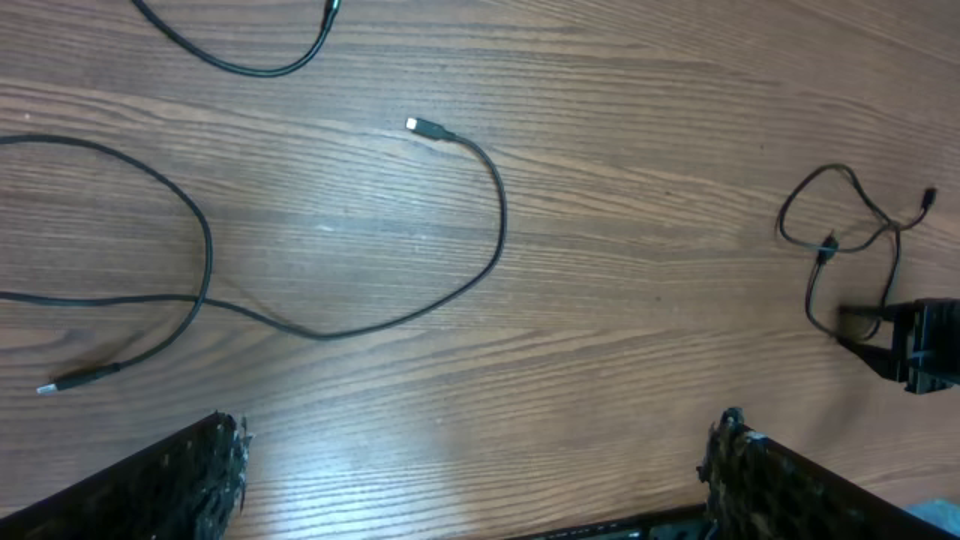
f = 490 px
* **TCP advance needed to reach the small plug @ x=422, y=126:** 343 millimetres
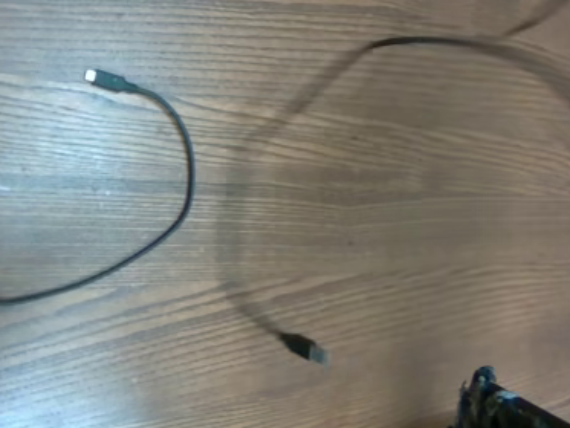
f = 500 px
* **TCP advance needed to reach the small plug @ x=295, y=341:** 330 millimetres
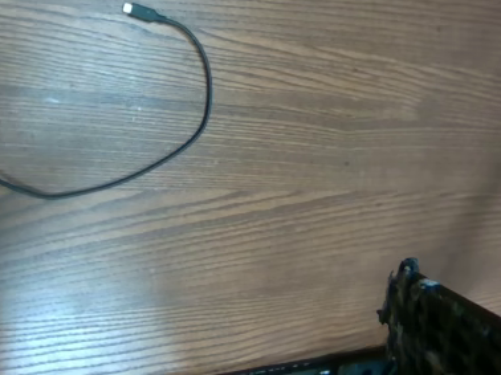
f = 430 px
* **TCP advance needed to reach the small plug @ x=137, y=11:** 343 millimetres
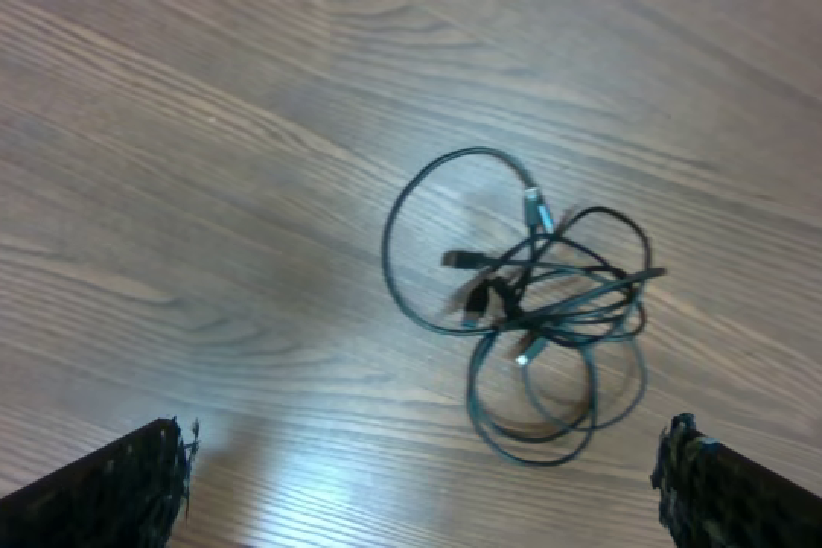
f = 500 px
* **TCP advance needed to reach the small plug @ x=455, y=259:** 310 millimetres
